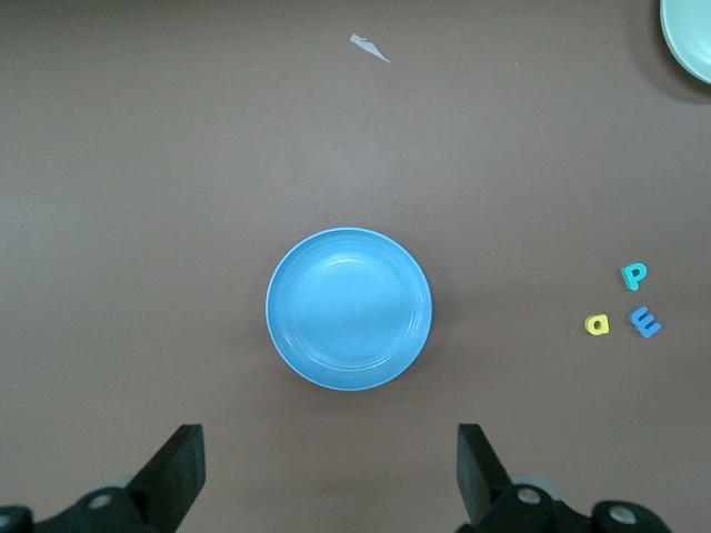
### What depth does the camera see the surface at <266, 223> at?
52.8 cm

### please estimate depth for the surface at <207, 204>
52.7 cm

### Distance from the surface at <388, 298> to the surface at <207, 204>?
25.0 cm

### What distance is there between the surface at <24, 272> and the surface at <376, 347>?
45.4 cm

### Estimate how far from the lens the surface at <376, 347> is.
53.2 cm

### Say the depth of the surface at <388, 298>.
52.8 cm

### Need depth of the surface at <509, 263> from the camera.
52.6 cm

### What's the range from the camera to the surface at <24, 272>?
54.1 cm

